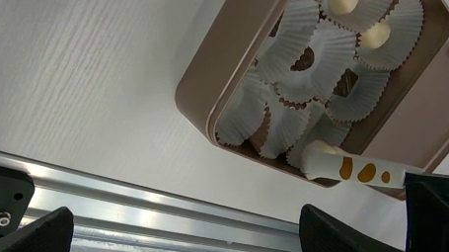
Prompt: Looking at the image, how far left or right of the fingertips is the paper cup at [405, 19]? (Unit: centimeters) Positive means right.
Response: +21

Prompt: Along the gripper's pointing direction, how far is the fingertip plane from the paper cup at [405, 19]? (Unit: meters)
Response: 0.24

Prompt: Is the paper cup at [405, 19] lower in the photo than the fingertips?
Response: no

